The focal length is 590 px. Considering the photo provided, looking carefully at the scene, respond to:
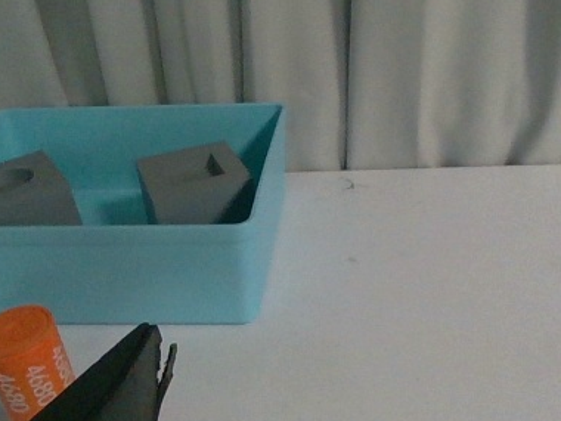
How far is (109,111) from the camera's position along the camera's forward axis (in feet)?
2.11

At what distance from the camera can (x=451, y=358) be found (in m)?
0.44

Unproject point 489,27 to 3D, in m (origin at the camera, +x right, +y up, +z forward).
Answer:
(0.222, 0.194, 0.602)

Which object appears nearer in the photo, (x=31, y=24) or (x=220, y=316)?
(x=220, y=316)

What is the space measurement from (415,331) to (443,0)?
1.106 feet

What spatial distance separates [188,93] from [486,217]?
0.35 metres

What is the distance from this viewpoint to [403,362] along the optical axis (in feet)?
1.46

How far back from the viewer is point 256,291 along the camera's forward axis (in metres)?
0.48

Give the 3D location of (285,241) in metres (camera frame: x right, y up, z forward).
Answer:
(0.006, -0.031, 0.590)

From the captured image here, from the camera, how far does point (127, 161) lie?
0.67m

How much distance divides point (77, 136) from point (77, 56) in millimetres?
87

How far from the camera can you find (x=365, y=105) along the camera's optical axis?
2.149 ft

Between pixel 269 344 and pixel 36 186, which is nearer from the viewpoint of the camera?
pixel 269 344

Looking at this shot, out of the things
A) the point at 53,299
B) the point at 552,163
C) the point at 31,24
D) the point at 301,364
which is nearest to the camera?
the point at 301,364

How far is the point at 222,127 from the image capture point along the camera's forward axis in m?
0.64

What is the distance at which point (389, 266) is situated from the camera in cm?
54.4

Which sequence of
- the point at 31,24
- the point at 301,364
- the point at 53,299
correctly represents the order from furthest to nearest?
the point at 31,24 → the point at 53,299 → the point at 301,364

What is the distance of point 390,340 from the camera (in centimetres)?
46.5

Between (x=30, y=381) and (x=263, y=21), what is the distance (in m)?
0.40

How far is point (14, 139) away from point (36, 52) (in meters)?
0.10

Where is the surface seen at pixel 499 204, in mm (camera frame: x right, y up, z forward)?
(237, 6, 618)

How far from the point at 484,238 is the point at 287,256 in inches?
7.75
